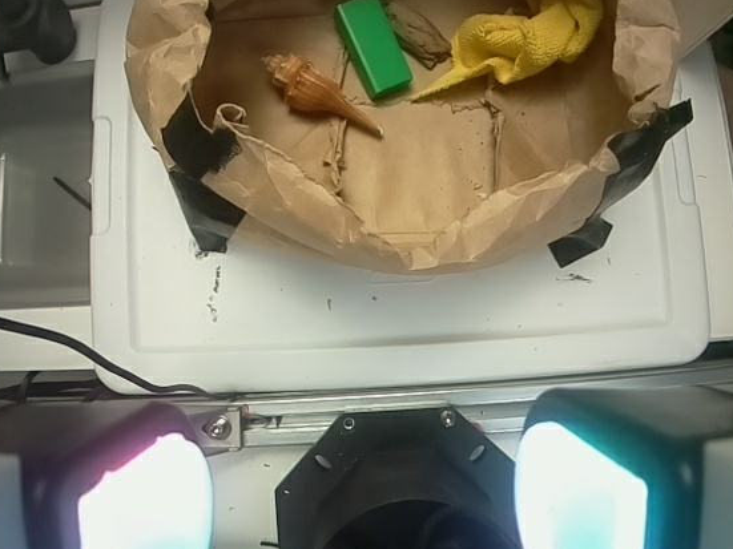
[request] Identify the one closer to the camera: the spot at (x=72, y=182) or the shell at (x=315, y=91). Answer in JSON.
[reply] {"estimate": "shell at (x=315, y=91)"}
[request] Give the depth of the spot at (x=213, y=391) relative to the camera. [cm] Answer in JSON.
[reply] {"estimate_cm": 27.8}
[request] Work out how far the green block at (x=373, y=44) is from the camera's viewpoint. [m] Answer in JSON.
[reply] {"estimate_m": 0.279}
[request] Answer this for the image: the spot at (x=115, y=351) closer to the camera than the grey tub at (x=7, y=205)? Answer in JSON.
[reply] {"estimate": true}
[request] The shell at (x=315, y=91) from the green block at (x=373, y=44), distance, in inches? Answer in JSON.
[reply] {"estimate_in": 2.1}
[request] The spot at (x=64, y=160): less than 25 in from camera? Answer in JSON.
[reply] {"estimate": true}
